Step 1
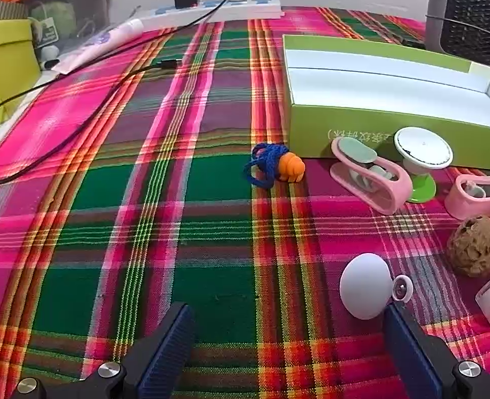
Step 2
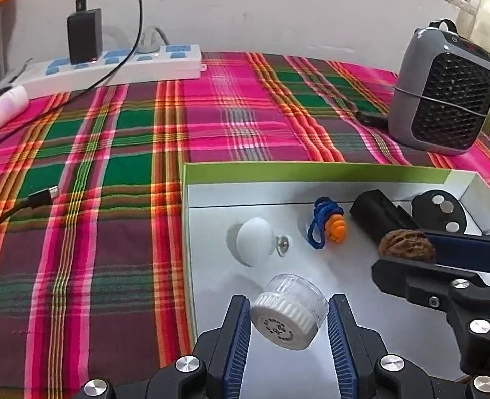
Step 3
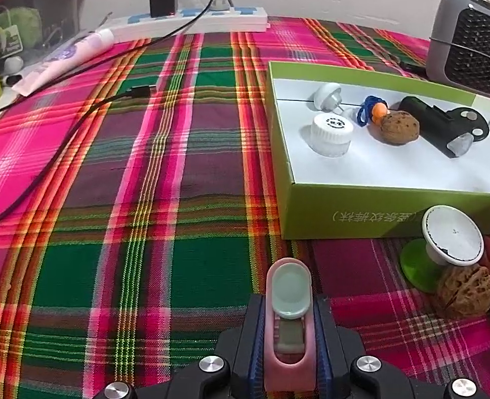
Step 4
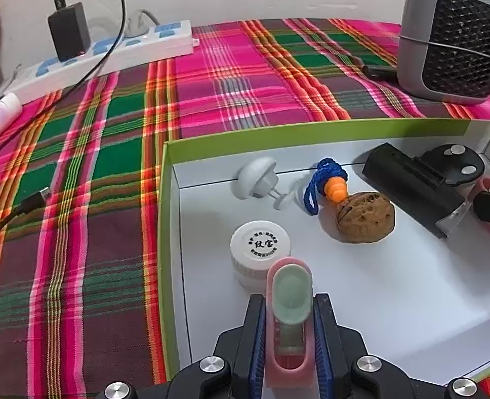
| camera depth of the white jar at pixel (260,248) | 13.2 cm |
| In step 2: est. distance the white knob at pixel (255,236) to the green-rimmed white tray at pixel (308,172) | 6.1 cm |
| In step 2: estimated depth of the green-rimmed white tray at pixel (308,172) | 19.4 cm |
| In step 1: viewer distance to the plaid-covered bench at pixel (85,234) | 15.8 cm |
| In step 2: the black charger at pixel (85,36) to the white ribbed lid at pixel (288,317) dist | 38.3 cm |
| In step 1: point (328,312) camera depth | 11.9 cm |
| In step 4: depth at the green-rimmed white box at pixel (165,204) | 14.0 cm |
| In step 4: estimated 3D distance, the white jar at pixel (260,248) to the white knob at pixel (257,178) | 4.1 cm |
